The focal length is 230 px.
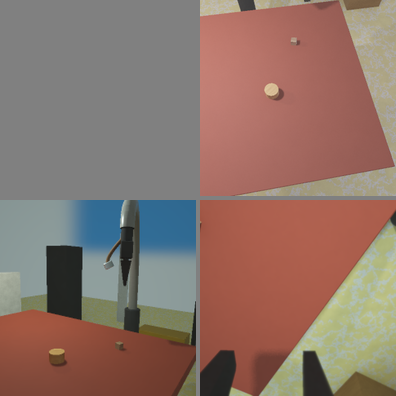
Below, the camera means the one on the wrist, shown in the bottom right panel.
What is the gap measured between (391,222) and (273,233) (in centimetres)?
88.6

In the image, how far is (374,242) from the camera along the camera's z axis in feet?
3.392

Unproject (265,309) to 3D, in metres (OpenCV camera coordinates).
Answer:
(-0.043, 0.016, 0.305)

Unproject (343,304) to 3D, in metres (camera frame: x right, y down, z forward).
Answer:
(0.238, 0.031, 1.183)

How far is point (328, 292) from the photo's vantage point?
29.1 cm

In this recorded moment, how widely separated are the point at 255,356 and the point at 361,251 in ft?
0.708

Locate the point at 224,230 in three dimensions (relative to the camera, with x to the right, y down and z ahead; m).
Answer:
(-0.083, -0.077, 0.259)

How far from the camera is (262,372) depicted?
1.175ft

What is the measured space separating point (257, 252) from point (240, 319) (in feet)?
0.325

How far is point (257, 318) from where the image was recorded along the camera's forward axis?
31.2cm

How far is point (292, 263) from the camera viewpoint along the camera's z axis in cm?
27.4

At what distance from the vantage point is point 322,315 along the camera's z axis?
1.219 meters

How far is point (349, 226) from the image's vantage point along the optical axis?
0.253 meters

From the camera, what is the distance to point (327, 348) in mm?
1321

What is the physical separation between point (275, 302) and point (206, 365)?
160mm

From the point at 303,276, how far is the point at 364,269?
878 millimetres

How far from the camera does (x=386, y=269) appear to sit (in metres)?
1.090
